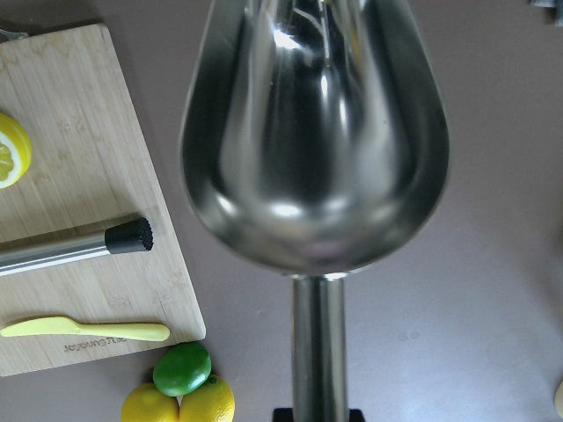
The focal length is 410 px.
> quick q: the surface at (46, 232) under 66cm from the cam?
yep
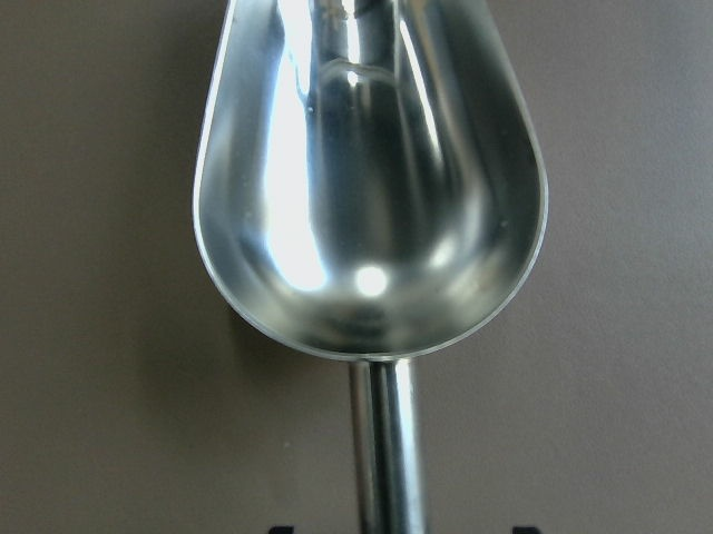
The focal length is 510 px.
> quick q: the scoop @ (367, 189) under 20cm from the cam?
yep
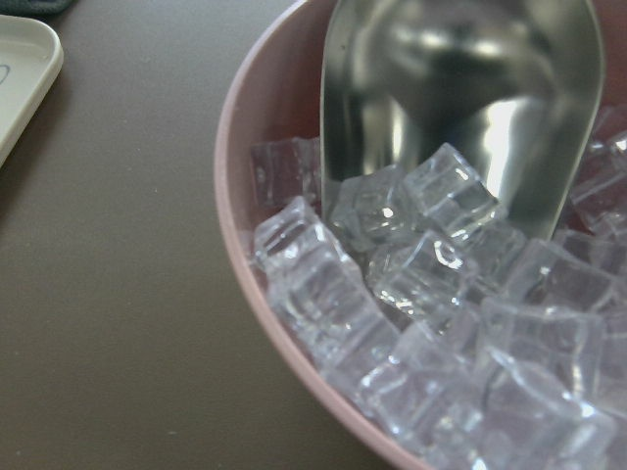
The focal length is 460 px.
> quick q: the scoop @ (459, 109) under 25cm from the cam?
yep
